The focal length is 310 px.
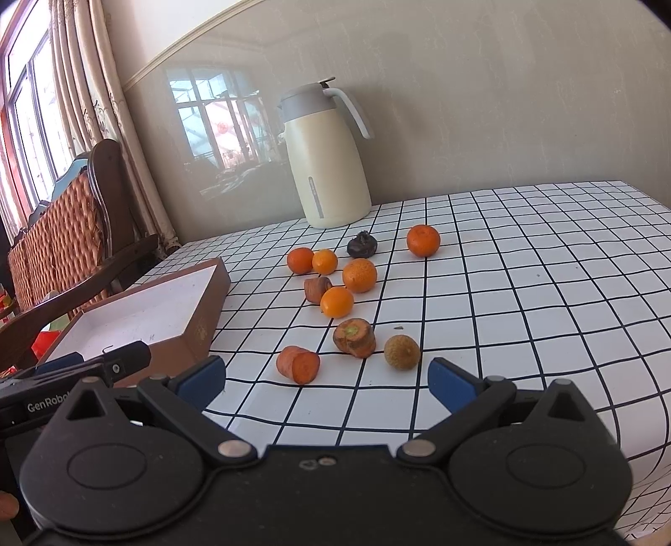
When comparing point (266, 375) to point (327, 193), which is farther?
point (327, 193)

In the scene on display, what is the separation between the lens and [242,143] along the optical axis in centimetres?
69.4

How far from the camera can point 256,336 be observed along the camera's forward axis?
341 millimetres

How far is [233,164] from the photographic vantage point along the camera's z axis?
730mm

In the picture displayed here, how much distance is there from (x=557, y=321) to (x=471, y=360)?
0.092m

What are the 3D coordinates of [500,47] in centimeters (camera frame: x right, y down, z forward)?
(34.2, -47.3, 41.5)

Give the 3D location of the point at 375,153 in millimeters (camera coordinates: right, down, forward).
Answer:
(101, -280, 619)

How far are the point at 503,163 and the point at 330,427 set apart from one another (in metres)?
0.605

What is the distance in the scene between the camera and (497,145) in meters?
0.528

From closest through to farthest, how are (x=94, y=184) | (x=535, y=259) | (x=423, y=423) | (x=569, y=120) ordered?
(x=423, y=423)
(x=535, y=259)
(x=569, y=120)
(x=94, y=184)

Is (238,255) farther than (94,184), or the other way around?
(94,184)

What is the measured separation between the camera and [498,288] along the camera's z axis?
288 mm

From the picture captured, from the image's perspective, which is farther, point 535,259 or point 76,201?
point 76,201

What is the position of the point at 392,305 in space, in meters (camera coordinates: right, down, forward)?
(0.067, 0.020, 0.321)

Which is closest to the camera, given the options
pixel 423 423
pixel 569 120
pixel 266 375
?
pixel 423 423

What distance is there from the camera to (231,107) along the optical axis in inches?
25.61

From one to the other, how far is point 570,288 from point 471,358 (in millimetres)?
143

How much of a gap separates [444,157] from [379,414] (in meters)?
0.553

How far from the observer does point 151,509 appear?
35 mm

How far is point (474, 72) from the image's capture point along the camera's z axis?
0.464m

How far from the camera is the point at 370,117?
1.909 feet

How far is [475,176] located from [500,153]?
7.6 cm

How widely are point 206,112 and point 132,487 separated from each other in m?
0.843
